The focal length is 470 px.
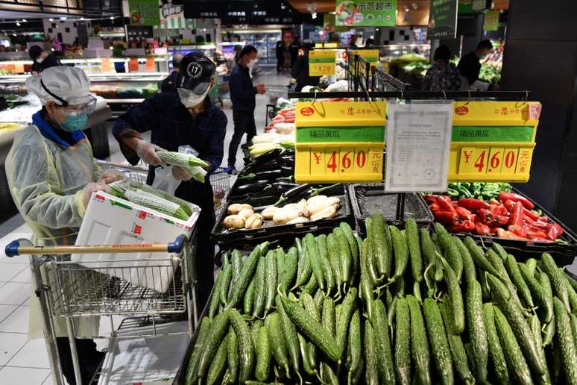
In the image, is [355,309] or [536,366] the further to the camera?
[355,309]

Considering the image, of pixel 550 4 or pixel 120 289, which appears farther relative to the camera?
pixel 550 4

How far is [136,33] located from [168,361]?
1290 centimetres

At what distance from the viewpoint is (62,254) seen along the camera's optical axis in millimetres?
2176

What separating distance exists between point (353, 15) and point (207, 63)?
6615 mm

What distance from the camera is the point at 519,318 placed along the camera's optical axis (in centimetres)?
171

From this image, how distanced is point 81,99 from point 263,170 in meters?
1.66

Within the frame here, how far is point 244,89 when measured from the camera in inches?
321

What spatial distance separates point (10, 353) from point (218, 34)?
18.0 m

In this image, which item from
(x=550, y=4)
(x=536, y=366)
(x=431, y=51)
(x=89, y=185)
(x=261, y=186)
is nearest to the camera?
(x=536, y=366)

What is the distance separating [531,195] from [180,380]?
201 inches

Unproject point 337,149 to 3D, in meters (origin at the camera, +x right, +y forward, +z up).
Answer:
(0.24, 2.27, 0.21)

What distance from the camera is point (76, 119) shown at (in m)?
2.59

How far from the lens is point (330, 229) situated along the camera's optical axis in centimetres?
276

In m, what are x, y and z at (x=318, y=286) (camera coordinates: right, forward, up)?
(0.13, 2.03, -0.41)

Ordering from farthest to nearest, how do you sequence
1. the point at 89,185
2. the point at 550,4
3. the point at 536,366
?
1. the point at 550,4
2. the point at 89,185
3. the point at 536,366

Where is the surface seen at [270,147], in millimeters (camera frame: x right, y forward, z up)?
(-173, 4445, 426)

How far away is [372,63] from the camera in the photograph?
687cm

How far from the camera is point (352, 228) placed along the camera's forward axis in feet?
9.47

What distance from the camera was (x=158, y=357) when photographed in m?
2.56

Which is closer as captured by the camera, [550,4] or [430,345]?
[430,345]

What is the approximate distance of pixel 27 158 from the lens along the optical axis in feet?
7.79

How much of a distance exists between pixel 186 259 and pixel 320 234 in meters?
0.86
